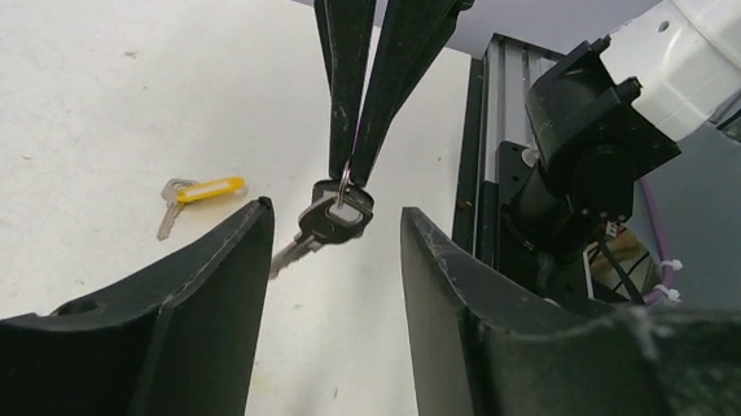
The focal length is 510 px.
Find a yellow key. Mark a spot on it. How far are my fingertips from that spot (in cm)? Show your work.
Where the fingertips would meet: pixel (333, 214), depth ~ 14.9 cm
Yellow key: pixel (196, 192), depth ~ 35.5 cm
Ahead = object depth - fingertip depth = 35.5 - 14.9 = 20.6 cm
Right of the fingertips ~ -10.3 cm
Down from the fingertips ~ 0.8 cm
Straight-line distance = sqrt(ahead**2 + right**2 + down**2) = sqrt(20.6**2 + (-10.3)**2 + 0.8**2) = 23.0 cm
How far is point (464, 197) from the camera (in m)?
0.428
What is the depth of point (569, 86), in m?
0.320
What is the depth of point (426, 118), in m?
0.491
